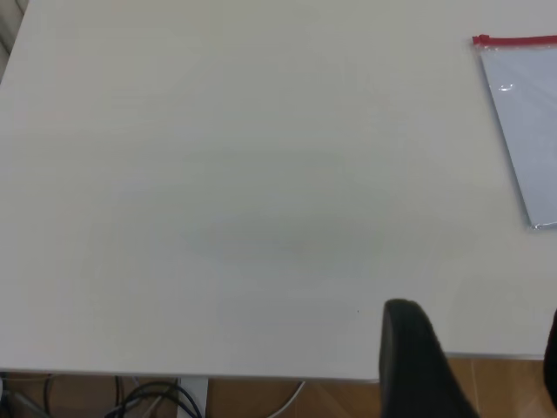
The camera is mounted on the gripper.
Operator: What's the z-distance of point column 416, row 103 from the camera, in inches?
Robot: 22.4 inches
Operator: What's the z-distance of point column 318, row 182 from the camera, in inches?
Robot: 20.8 inches
Operator: What's the z-distance of point column 33, row 394 from the camera, in inches?
Robot: 49.7 inches
Operator: What's the z-distance of point column 219, row 401 from the camera, in inches?
Robot: 49.8 inches
Operator: What's the z-distance of point column 467, row 200 from the camera, in inches?
Robot: 20.5 inches
Operator: What's the z-distance of point column 285, row 325 from the camera, in inches?
Robot: 18.4 inches
Operator: Depth estimate for point column 439, row 320, please. Give it in inches.
Robot: 18.5 inches
Operator: what is distance between point column 219, row 401 and point column 318, row 182
Give it in inches.
Robot: 35.2 inches
